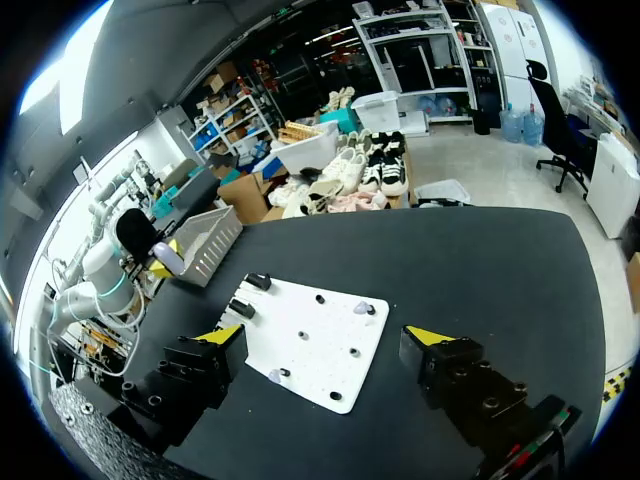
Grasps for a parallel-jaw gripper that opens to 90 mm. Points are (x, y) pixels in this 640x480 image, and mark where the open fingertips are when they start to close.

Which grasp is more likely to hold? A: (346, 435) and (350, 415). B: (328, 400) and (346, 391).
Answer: B

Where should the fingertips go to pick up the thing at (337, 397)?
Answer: [[335, 383], [338, 408]]

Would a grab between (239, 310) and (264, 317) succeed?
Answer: No

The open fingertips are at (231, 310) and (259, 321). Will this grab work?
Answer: Yes

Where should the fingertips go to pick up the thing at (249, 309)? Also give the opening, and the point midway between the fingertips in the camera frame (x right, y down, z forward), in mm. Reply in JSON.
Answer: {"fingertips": [[240, 321], [251, 301]], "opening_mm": 42, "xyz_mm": [-140, 108, 348]}

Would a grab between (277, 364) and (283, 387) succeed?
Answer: Yes

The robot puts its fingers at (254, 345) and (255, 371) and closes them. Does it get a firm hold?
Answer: No

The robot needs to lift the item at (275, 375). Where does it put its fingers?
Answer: [[273, 366], [278, 387]]

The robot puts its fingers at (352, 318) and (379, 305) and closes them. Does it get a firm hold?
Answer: Yes

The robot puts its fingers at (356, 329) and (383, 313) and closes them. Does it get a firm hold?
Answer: No

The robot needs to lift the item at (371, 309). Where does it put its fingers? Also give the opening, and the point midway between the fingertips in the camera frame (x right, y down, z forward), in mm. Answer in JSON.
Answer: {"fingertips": [[356, 300], [377, 327]], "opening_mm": 51, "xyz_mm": [54, 80, 262]}

